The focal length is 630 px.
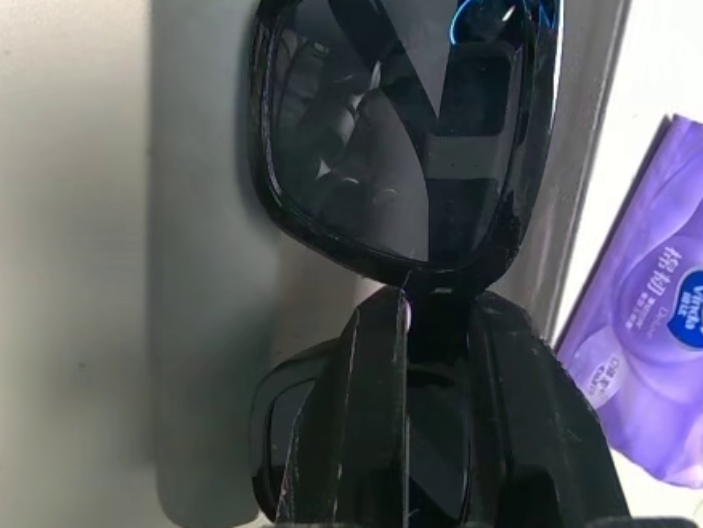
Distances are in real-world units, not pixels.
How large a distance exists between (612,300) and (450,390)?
0.13 m

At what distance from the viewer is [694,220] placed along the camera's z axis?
21.3 centimetres

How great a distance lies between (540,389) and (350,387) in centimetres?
2.8

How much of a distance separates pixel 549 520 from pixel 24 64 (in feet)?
0.40

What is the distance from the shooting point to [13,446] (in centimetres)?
15.1

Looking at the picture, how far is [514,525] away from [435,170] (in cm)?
6.1

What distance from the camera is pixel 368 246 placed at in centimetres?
11.9

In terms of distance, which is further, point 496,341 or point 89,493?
point 89,493

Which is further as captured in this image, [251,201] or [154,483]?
[154,483]

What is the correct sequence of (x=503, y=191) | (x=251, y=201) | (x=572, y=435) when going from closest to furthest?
(x=572, y=435) → (x=503, y=191) → (x=251, y=201)

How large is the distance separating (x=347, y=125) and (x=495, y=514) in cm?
6.9

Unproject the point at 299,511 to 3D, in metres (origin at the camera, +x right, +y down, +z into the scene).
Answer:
(-0.006, 0.030, 0.078)

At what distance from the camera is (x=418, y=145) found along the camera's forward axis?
11.3 centimetres

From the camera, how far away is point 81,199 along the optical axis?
0.14 m

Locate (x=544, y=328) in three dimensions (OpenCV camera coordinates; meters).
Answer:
(0.048, 0.016, 0.155)

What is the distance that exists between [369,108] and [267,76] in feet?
0.07

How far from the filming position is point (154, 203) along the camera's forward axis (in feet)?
0.48

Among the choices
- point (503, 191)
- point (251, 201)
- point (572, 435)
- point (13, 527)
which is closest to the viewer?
point (572, 435)

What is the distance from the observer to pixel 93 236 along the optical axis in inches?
5.61

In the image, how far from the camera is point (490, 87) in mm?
107

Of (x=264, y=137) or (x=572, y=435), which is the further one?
(x=264, y=137)

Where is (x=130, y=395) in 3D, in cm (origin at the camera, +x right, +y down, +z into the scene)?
(-5.6, 3.3, 16.2)

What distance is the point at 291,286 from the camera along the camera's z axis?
175 mm
